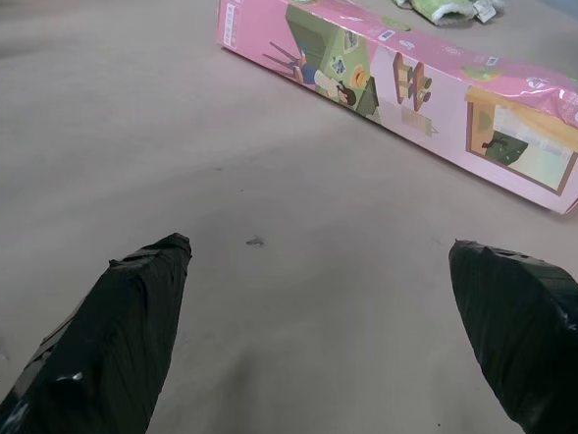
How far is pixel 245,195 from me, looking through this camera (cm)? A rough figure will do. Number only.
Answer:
19
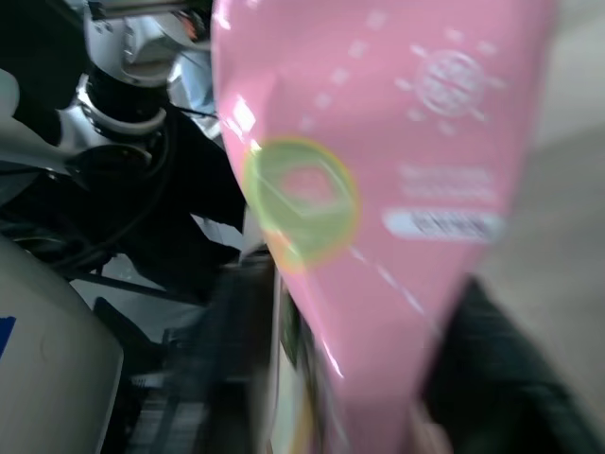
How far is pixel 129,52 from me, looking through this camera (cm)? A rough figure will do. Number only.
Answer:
25
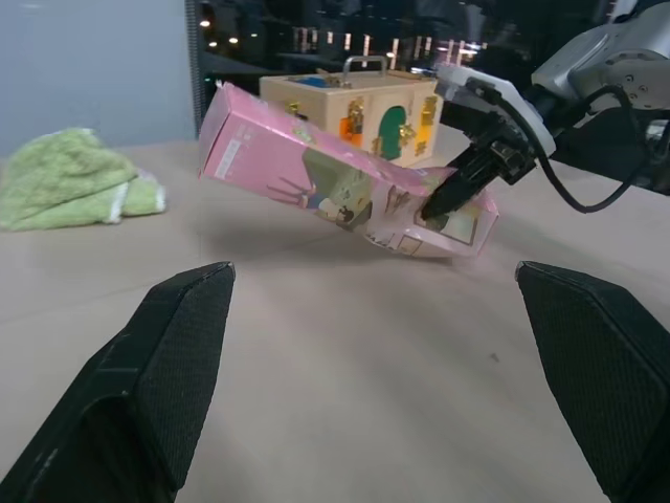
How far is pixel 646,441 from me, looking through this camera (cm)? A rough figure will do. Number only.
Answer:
6
